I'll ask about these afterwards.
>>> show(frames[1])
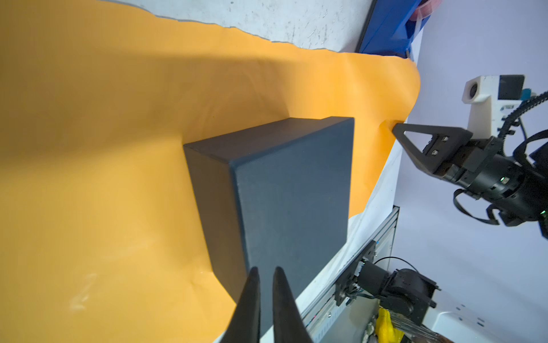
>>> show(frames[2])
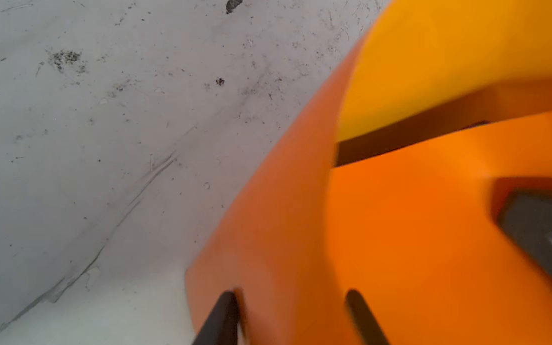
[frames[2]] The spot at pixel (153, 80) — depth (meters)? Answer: 0.232
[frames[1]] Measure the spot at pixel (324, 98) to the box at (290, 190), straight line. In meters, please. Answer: 0.177
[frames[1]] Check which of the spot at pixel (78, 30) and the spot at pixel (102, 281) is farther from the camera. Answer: spot at pixel (102, 281)
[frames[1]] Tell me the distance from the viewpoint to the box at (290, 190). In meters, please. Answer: 0.131
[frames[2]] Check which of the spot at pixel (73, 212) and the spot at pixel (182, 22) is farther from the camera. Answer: spot at pixel (182, 22)
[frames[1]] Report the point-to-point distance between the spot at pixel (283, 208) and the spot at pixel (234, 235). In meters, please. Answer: 0.036
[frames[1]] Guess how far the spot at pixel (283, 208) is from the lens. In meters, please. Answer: 0.130
